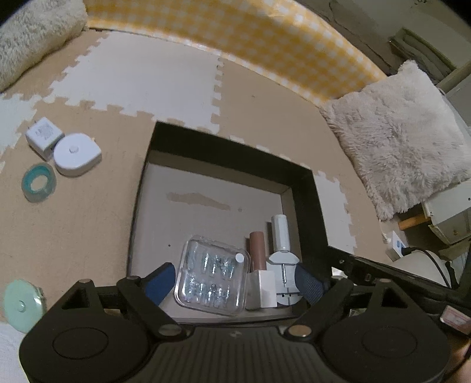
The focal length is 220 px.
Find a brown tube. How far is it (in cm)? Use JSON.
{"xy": [257, 241], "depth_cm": 24.2}
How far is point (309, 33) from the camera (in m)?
0.343
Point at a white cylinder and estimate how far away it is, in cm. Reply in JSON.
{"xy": [278, 221], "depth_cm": 26.5}
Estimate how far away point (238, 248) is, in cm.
25.1
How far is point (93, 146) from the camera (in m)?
0.200
